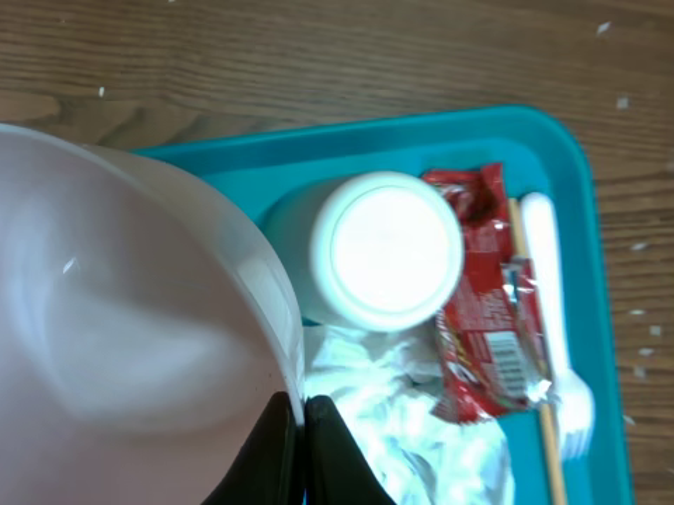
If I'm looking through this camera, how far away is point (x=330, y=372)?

around 0.196 m

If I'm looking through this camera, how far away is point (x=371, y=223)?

around 0.159 m

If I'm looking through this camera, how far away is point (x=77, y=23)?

around 0.213 m

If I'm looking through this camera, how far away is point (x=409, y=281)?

around 0.162 m

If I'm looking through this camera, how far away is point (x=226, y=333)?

around 0.126 m

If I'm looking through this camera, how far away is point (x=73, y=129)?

around 0.212 m

